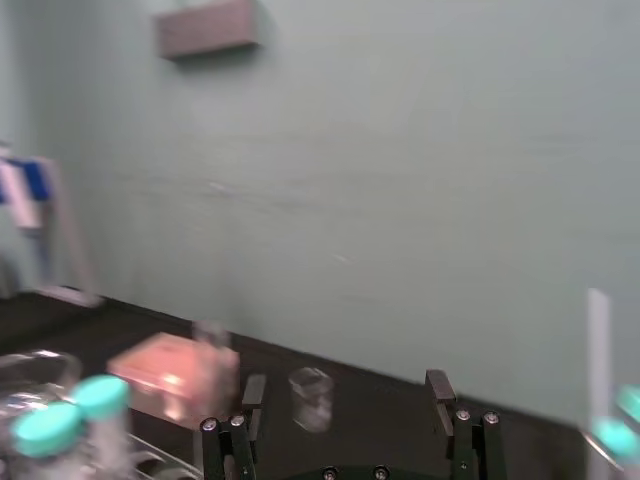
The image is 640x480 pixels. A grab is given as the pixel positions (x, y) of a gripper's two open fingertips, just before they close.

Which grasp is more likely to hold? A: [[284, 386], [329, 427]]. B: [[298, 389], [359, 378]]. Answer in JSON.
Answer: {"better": "A", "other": "slips"}

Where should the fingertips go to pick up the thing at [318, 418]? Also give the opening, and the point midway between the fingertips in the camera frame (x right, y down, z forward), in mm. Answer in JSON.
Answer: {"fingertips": [[281, 404], [338, 401]], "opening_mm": 63, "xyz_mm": [-15, 172, 432]}

